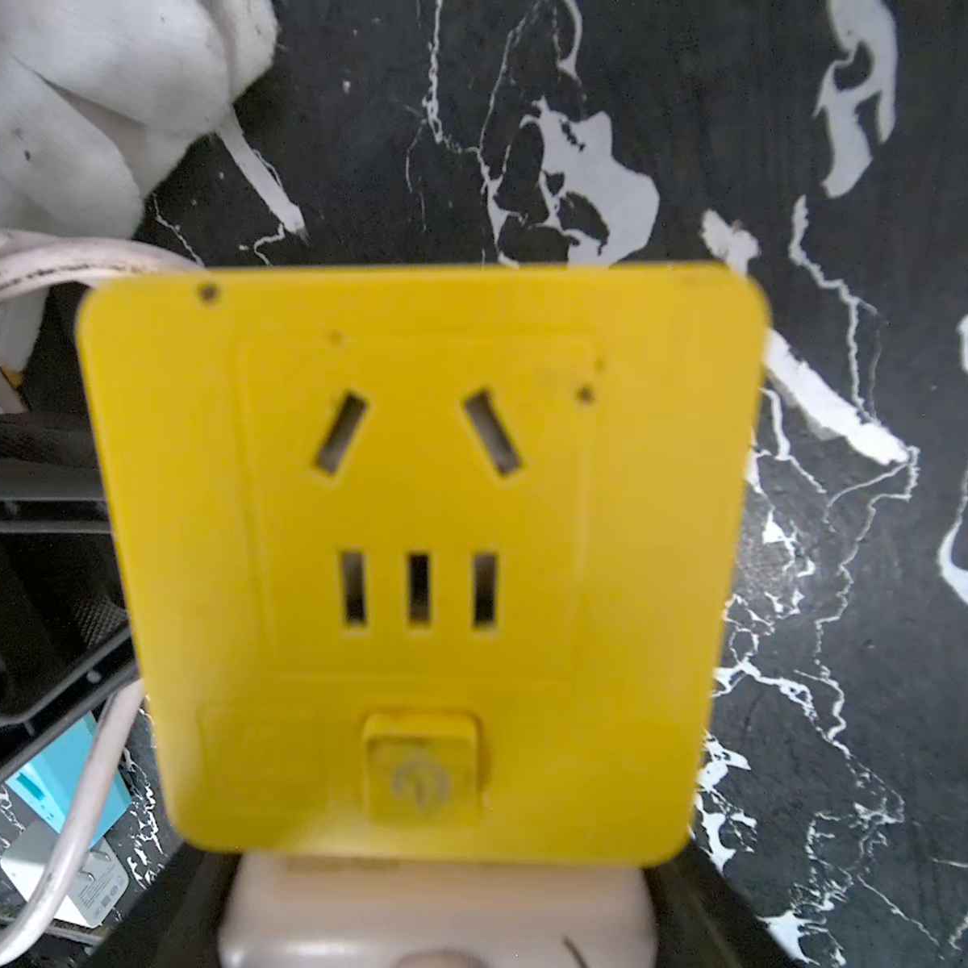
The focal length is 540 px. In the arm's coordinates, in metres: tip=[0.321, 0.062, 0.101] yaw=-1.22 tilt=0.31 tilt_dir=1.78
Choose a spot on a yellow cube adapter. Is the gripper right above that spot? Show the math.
Yellow cube adapter: pixel (421, 469)
Where the gripper would land: (536, 542)
Error right in the image ≈ 0.003 m
Error up in the image ≈ 0.067 m
Image right, in the arm's axes = (cos(yaw), sin(yaw)) = (cos(-1.22), sin(-1.22)) = (0.344, -0.939)
Image up, in the arm's axes = (-sin(yaw), cos(yaw)) = (0.939, 0.344)
Move = error right × image right + error up × image up = 0.003 × (0.344, -0.939) + 0.067 × (0.939, 0.344) = (0.064, 0.020) m
Target = tip + move = (0.321, 0.062) + (0.064, 0.020) = (0.385, 0.082) m
Distance to move = √(0.064² + 0.020²) = 0.067 m
Lined up (within 0.02 m)? 0.067 ≥ 0.02, so no
